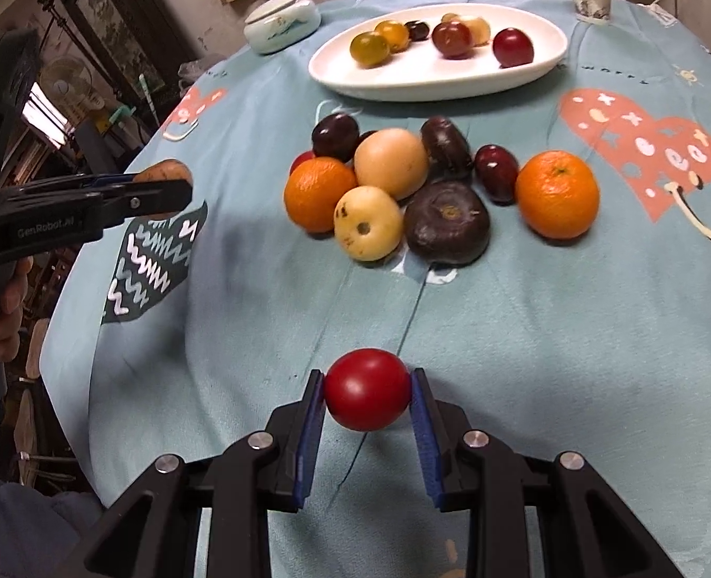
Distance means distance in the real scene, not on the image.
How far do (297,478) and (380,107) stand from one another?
0.266 metres

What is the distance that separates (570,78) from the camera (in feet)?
0.634

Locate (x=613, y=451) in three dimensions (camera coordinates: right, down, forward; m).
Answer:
(0.111, 0.070, 0.093)

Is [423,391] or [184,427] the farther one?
[184,427]

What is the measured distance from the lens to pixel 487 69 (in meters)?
0.220

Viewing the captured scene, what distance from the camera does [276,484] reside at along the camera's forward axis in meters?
0.064

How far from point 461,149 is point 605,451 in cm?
16.6

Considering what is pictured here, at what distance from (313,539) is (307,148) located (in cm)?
26.6

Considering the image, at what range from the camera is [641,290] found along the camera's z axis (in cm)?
11.6

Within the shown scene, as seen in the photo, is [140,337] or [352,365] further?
[140,337]

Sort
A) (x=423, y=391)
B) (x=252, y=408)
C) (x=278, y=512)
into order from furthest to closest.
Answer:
(x=252, y=408)
(x=278, y=512)
(x=423, y=391)

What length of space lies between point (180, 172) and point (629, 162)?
27.9cm

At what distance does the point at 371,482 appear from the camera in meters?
0.125

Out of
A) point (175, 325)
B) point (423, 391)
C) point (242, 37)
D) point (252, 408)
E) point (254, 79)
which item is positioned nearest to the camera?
point (423, 391)

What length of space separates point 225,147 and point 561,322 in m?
0.336

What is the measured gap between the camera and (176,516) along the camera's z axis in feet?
0.160

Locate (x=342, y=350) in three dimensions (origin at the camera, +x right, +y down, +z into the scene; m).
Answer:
(-0.007, 0.031, 0.159)

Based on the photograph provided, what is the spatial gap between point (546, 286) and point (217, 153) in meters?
0.325

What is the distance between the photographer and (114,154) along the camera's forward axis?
7.240 ft

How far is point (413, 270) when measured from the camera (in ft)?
0.546

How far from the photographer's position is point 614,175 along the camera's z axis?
0.476 ft

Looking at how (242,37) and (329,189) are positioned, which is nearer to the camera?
(329,189)

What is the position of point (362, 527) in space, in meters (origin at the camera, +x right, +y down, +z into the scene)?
(0.002, 0.106, 0.115)
